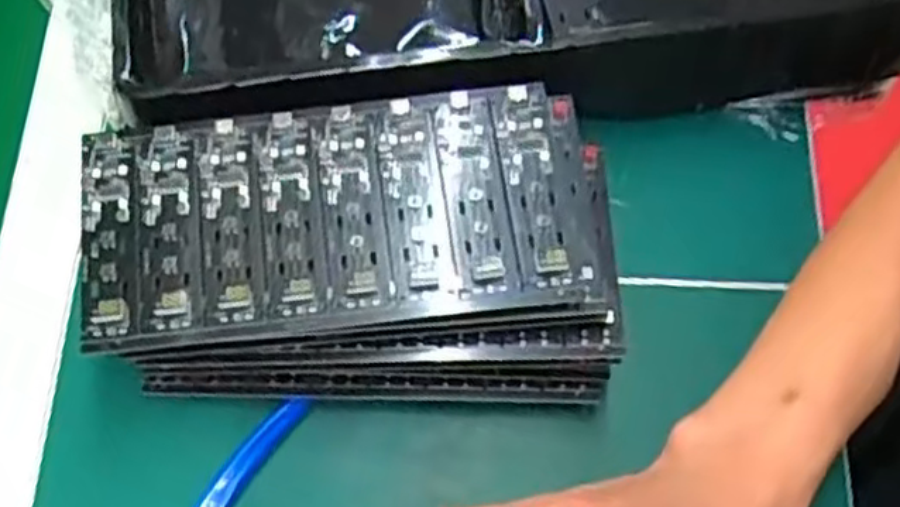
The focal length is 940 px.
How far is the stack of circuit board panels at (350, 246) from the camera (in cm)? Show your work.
Edges: (80, 246), (612, 246)
Physical size ≈ 23.1 cm
Apparent size = 612 - 80 = 532 px
Depth = focal length × physical size / apparent size = 940 × 23.1 / 532 = 40.8 cm
